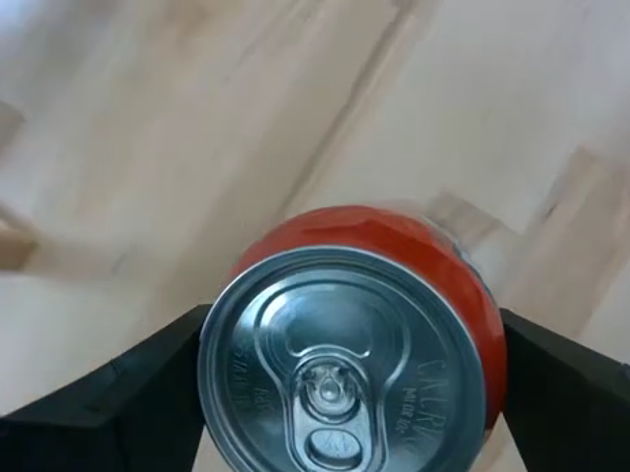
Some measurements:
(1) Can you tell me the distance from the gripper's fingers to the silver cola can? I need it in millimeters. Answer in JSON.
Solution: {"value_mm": 31}
